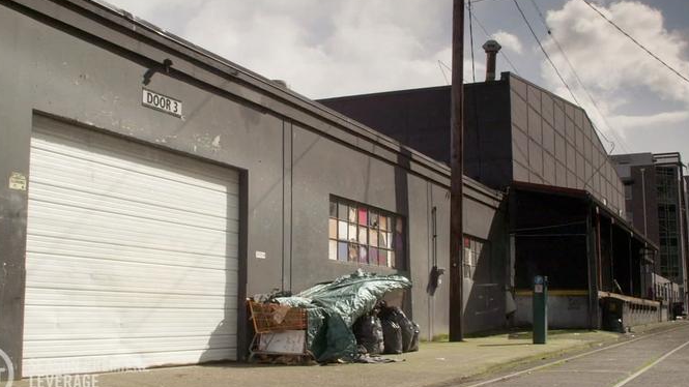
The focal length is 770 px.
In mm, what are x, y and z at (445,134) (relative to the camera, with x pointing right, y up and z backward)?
(4499, 2669, -34620)

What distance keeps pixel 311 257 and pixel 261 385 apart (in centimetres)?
632

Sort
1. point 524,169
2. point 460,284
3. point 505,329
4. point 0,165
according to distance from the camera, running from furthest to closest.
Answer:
1. point 524,169
2. point 505,329
3. point 460,284
4. point 0,165

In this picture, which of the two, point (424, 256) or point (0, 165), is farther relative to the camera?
point (424, 256)

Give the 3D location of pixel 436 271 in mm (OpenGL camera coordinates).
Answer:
(2847, -2413, -23977)

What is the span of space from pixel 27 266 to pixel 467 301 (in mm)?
18327

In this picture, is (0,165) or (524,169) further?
(524,169)

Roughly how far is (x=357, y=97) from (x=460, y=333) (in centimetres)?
1789

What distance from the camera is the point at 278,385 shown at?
10913mm

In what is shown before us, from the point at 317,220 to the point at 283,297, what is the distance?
132 inches

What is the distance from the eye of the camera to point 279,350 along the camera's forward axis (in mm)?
14049

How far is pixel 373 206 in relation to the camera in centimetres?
2075

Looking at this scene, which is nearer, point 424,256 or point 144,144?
point 144,144

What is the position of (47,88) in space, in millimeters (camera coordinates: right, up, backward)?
(-4161, 1472, -10791)

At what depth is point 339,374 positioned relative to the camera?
41.2 feet

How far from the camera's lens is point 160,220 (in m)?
13.2

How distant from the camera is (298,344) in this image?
13867 millimetres

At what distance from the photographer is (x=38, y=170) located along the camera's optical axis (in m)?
10.8

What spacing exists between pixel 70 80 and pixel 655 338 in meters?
22.1

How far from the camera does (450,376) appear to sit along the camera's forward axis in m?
12.9

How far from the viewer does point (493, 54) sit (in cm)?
3863

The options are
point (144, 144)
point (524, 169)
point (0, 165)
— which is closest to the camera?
point (0, 165)

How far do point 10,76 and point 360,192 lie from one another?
10.8 meters
